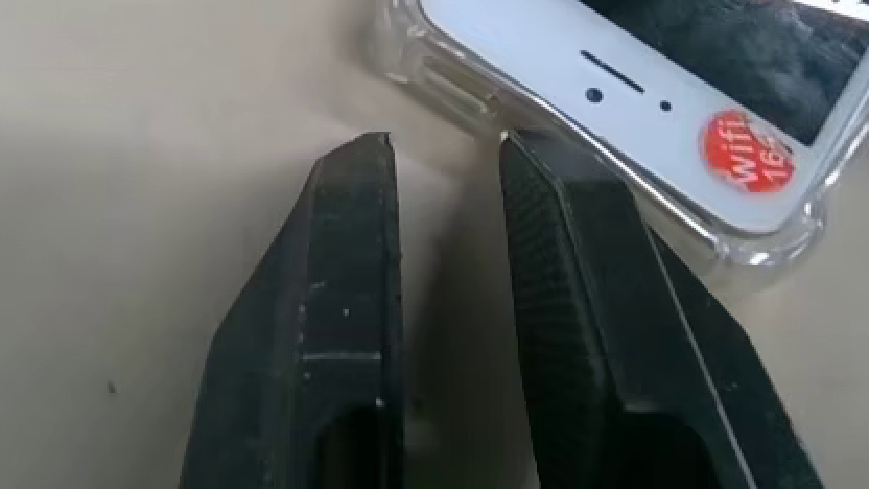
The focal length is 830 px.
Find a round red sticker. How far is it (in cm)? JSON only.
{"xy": [742, 155], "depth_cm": 10.0}
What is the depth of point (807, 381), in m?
0.096
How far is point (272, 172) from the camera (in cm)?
10.1
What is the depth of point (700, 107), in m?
0.102
